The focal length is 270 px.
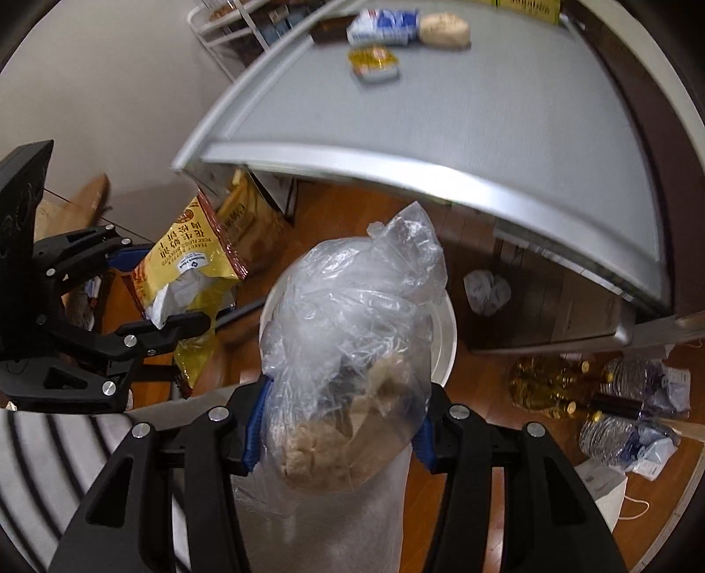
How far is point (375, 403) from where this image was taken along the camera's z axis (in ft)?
0.247

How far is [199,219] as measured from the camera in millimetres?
142

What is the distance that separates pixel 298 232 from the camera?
3.270ft

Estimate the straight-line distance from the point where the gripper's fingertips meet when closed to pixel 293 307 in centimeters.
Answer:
4.6

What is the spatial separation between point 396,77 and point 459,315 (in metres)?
0.735

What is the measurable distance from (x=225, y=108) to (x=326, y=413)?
25.5 centimetres

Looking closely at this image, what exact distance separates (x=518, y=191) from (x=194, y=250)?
0.593 ft

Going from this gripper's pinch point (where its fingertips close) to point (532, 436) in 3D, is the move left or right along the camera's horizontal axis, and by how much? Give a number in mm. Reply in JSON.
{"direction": "right", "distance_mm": 58}

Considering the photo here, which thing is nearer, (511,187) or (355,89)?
(511,187)

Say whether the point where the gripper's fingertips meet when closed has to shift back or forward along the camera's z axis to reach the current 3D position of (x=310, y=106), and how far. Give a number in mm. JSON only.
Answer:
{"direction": "forward", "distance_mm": 46}

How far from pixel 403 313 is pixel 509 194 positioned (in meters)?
0.092

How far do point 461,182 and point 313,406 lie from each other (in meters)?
0.126

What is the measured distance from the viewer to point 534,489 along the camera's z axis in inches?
1.60

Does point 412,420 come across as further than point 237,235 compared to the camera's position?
No

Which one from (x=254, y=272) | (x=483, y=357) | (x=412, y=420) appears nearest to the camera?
(x=412, y=420)

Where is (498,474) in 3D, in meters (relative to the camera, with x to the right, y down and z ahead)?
(0.519, 0.581, 0.629)

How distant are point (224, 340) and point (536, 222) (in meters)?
1.078

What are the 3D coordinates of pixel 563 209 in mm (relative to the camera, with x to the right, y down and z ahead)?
(125, -49, 107)

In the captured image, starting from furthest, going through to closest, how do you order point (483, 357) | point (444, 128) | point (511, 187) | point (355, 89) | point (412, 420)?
point (483, 357)
point (355, 89)
point (444, 128)
point (511, 187)
point (412, 420)

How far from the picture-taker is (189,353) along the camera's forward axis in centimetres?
14.1

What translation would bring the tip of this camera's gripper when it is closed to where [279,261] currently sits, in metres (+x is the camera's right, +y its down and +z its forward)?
(-0.227, -0.170, 0.863)

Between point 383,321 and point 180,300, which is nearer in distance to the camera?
point 383,321

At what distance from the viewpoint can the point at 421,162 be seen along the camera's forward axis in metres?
0.137

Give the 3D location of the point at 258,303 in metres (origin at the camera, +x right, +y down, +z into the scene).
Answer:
(-0.259, 0.022, 0.844)

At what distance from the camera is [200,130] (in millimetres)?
186

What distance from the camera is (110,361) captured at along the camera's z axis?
0.305 feet

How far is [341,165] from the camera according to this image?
0.145 metres
